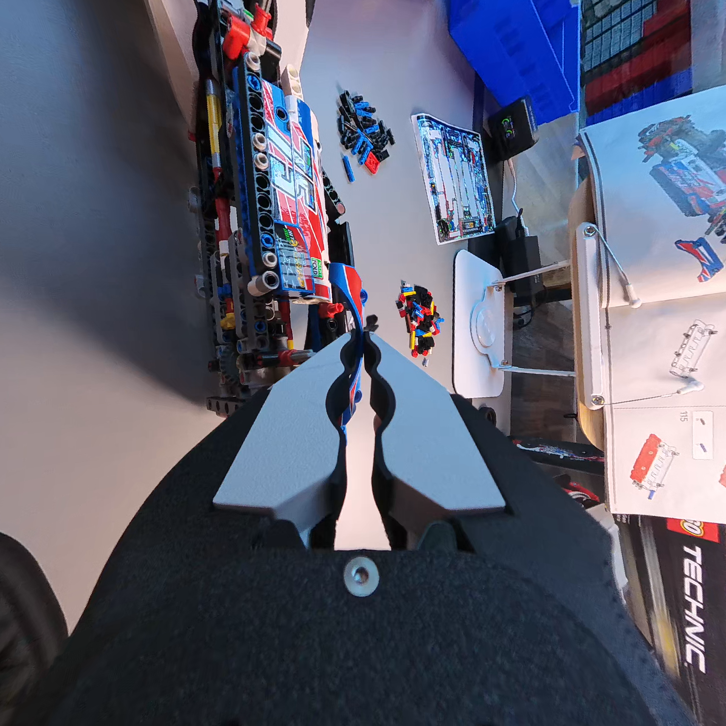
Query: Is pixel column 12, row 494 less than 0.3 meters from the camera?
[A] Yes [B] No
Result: A
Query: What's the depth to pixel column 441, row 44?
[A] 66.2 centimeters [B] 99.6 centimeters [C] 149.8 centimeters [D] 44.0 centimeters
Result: D
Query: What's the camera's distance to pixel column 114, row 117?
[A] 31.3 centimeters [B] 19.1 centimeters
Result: B
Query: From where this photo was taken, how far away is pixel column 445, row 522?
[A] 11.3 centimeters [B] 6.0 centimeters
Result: B
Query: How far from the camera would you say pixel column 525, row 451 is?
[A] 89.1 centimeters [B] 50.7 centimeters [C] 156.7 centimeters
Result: B
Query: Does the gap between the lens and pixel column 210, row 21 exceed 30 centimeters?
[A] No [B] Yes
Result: A
